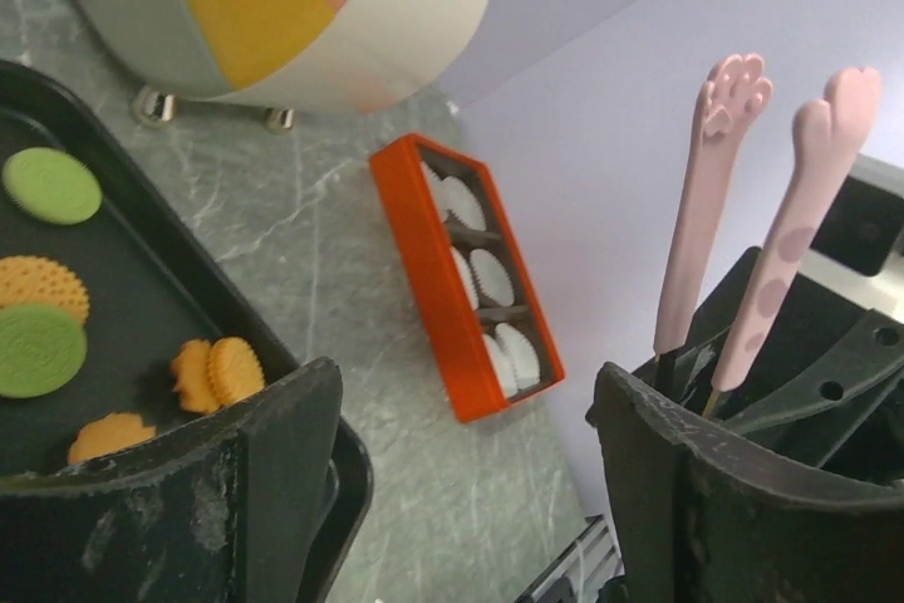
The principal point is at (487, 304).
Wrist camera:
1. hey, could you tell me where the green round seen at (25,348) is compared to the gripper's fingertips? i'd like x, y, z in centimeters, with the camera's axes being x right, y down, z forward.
-20.8, 0.3, 9.9
